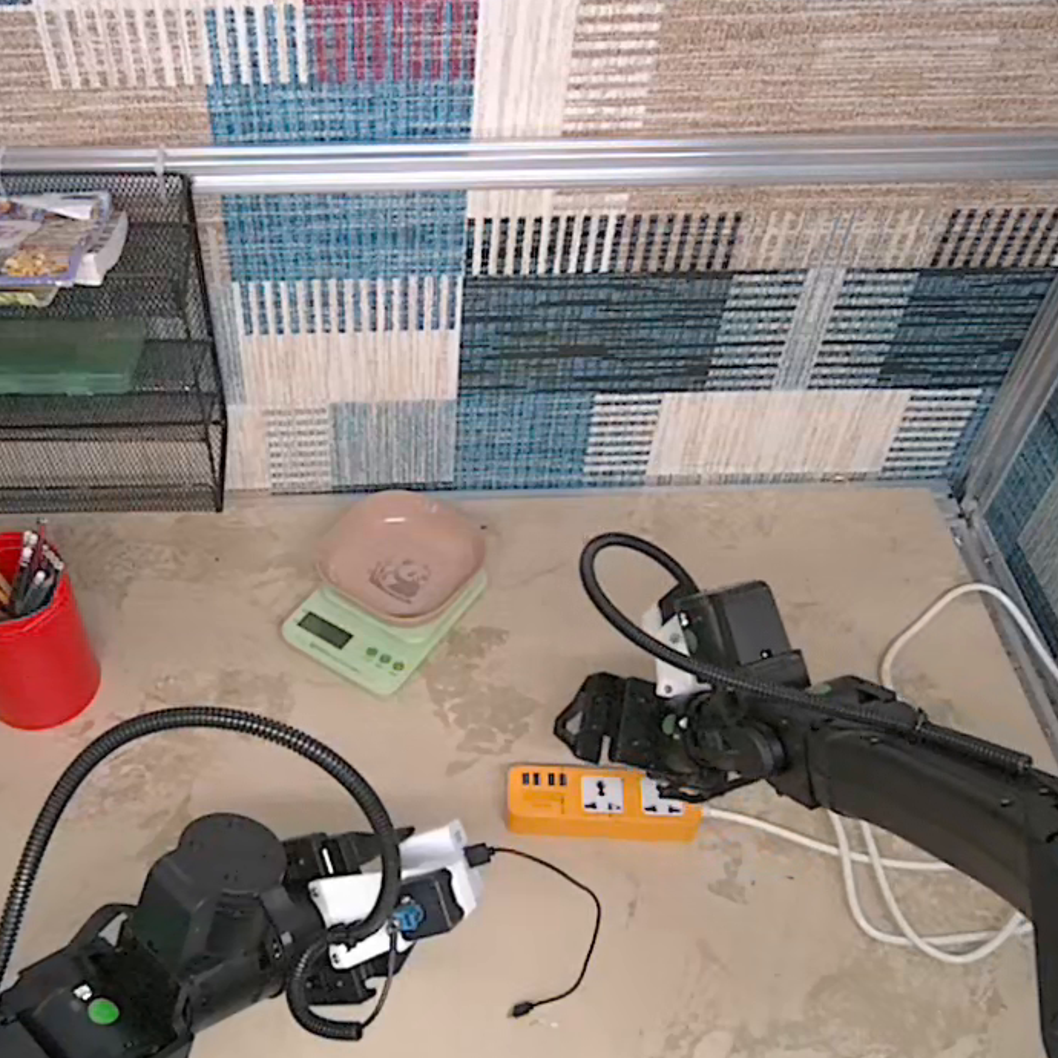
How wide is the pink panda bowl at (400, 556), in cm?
15.7
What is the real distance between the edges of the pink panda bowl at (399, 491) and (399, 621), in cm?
13.5
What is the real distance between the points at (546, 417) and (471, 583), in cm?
22.0
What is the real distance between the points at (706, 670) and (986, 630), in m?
0.508
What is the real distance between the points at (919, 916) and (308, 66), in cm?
82.7
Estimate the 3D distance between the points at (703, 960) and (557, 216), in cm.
63.9
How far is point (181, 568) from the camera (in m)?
1.178
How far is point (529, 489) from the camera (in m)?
1.277
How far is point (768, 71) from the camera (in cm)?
92.3
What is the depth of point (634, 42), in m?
0.901
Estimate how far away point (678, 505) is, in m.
1.230
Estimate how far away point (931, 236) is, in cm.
104.3
